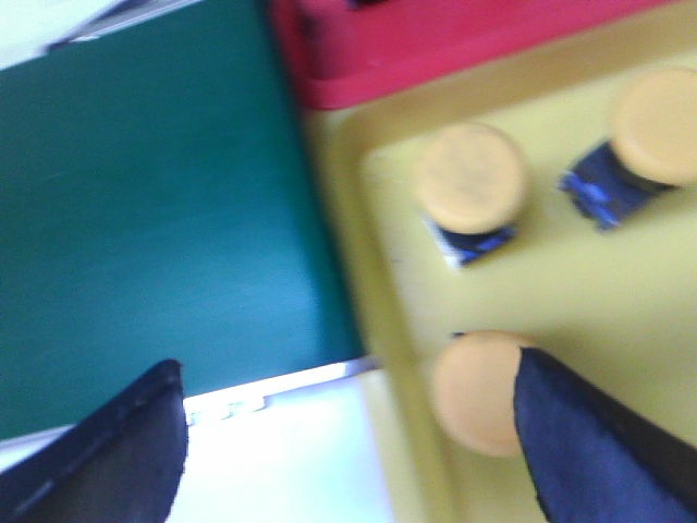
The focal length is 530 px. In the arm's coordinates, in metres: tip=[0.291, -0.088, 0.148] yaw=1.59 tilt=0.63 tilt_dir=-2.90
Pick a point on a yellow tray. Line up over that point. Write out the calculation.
Yellow tray: at (606, 300)
Where the gripper would land: (400, 390)
Error right in the picture: about 0.090 m
Error up in the picture: about 0.037 m
Picture right, in the arm's axes = (cos(yaw), sin(yaw)) = (cos(1.59), sin(1.59)) = (-0.019, 1.000)
Picture up, in the arm's axes = (-sin(yaw), cos(yaw)) = (-1.000, -0.019)
Move = error right * picture right + error up * picture up = 0.090 * (-0.019, 1.000) + 0.037 * (-1.000, -0.019) = (-0.039, 0.089) m
Goal = tip + move = (0.291, -0.088) + (-0.039, 0.089) = (0.252, 0.001) m
Length of the move = sqrt((-0.039)^2 + 0.089^2) = 0.097 m
Lined up before moving (within 0.02 m)? 0.097 >= 0.02, so no
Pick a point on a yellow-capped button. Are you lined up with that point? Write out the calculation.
Yellow-capped button: at (475, 371)
Where the gripper would land: (400, 390)
Error right in the picture: about 0.027 m
Error up in the picture: about 0.005 m
Picture right, in the arm's axes = (cos(yaw), sin(yaw)) = (cos(1.59), sin(1.59)) = (-0.019, 1.000)
Picture up, in the arm's axes = (-sin(yaw), cos(yaw)) = (-1.000, -0.019)
Move = error right * picture right + error up * picture up = 0.027 * (-0.019, 1.000) + 0.005 * (-1.000, -0.019) = (-0.006, 0.027) m
Goal = tip + move = (0.291, -0.088) + (-0.006, 0.027) = (0.285, -0.061) m
Length of the move = sqrt((-0.006)^2 + 0.027^2) = 0.028 m
Lined up (within 0.02 m)? 0.028 >= 0.02, so no
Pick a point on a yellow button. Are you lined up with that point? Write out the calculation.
Yellow button: at (655, 119)
Where the gripper would land: (400, 390)
Error right in the picture: about 0.089 m
Error up in the picture: about 0.083 m
Picture right, in the arm's axes = (cos(yaw), sin(yaw)) = (cos(1.59), sin(1.59)) = (-0.019, 1.000)
Picture up, in the arm's axes = (-sin(yaw), cos(yaw)) = (-1.000, -0.019)
Move = error right * picture right + error up * picture up = 0.089 * (-0.019, 1.000) + 0.083 * (-1.000, -0.019) = (-0.085, 0.087) m
Goal = tip + move = (0.291, -0.088) + (-0.085, 0.087) = (0.206, -0.001) m
Length of the move = sqrt((-0.085)^2 + 0.087^2) = 0.122 m
Lined up (within 0.02 m)? 0.122 >= 0.02, so no
